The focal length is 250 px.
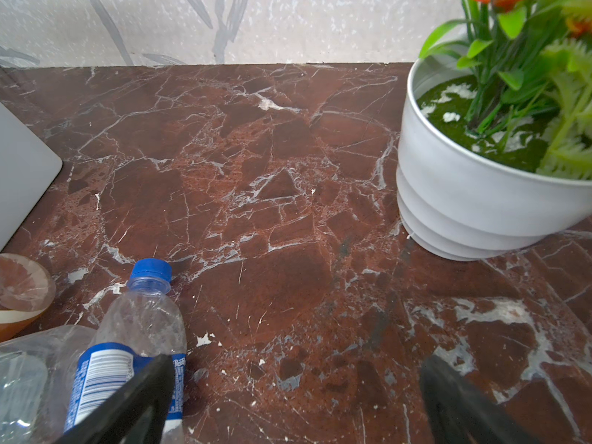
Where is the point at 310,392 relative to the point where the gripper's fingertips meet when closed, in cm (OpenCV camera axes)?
(1.2, 6.1, 8.1)

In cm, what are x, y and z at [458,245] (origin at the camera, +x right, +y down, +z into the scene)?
(11.5, 1.6, 17.9)

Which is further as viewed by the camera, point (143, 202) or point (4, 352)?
point (143, 202)

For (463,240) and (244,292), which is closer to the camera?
(463,240)

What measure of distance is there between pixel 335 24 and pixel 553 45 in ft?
1.12

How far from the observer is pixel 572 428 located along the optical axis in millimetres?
151

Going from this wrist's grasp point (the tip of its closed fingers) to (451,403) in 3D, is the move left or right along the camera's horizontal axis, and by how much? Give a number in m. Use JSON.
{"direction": "right", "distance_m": 0.049}

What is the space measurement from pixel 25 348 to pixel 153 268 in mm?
82

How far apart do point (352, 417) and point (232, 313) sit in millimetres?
113

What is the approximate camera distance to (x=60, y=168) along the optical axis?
0.34 metres

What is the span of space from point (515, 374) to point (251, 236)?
222mm

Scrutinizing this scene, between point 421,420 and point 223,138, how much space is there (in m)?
0.33

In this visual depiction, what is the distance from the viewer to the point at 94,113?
40.0 cm

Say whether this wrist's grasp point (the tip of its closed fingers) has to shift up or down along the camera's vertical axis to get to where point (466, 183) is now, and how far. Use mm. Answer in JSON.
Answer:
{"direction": "up", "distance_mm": 70}

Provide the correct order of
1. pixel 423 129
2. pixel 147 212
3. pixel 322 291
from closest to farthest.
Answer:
pixel 423 129, pixel 322 291, pixel 147 212

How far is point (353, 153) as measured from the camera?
11.32 inches

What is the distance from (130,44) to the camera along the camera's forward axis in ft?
1.54

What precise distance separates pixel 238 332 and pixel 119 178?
249 mm

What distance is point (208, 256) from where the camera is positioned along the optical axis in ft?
0.79

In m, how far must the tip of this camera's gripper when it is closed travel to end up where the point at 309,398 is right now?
0.10

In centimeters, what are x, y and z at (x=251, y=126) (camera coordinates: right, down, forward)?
(-6.0, -11.9, 33.5)

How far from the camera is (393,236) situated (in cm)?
22.9

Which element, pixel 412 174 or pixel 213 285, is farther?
pixel 213 285

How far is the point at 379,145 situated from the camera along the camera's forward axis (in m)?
0.29

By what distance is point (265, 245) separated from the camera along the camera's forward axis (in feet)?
0.79

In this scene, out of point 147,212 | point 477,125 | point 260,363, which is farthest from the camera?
point 147,212

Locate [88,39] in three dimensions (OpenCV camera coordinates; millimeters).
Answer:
(-401, -331, 480)
